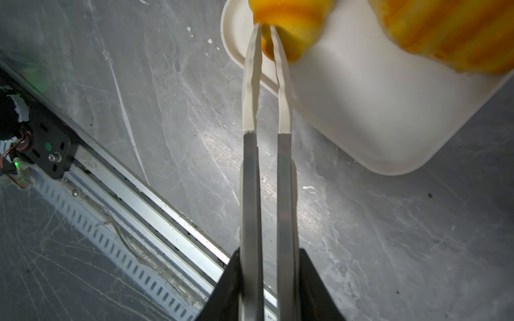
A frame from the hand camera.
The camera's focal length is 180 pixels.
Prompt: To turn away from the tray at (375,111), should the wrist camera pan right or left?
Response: left

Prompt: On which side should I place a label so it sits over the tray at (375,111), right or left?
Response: right

